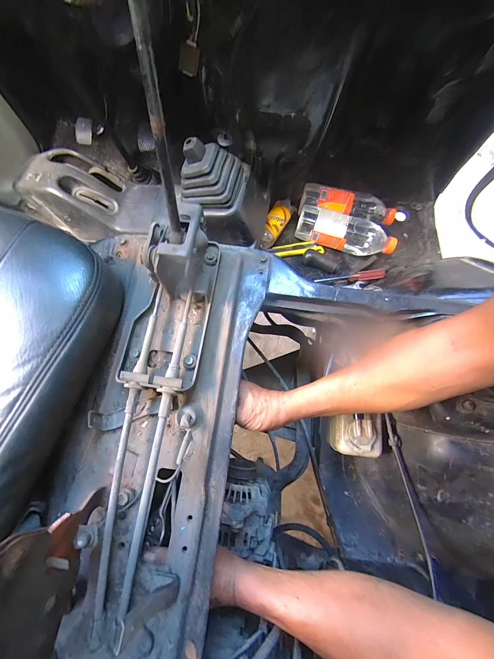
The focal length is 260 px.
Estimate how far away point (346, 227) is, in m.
0.654
